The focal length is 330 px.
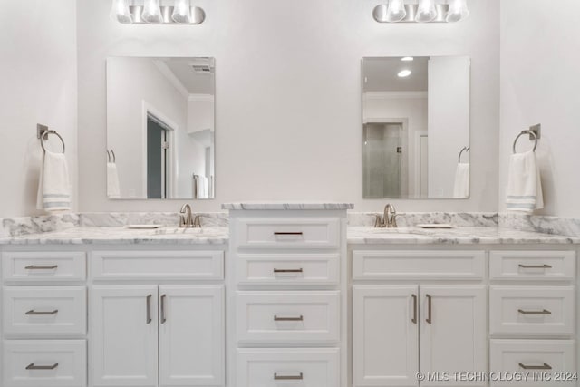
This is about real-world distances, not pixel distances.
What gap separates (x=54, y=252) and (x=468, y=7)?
2689 millimetres

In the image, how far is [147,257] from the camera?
1.49 meters

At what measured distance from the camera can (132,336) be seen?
1488 mm

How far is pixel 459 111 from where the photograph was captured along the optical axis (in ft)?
6.71

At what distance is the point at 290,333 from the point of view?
1454mm

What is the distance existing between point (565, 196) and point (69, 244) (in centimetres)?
237

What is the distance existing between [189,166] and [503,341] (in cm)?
189

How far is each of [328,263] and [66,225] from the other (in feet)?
5.20

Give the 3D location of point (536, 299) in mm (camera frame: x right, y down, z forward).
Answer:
(1119, 480, 1479)

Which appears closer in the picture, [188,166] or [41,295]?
[41,295]

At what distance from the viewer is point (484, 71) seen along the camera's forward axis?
2.06 meters

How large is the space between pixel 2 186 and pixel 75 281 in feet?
1.92

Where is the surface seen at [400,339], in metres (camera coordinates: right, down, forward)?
(0.50, 0.66, 1.49)

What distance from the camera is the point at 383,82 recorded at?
203 cm

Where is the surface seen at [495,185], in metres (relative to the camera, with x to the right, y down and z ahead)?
(1.29, -0.05, 2.06)

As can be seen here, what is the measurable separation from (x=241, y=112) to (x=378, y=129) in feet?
2.83

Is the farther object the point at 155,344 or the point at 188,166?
the point at 188,166

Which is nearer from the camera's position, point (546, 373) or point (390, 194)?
point (546, 373)

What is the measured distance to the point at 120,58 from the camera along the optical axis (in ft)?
6.69

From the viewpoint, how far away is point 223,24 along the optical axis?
6.72 ft

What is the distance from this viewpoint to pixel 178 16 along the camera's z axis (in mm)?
1966
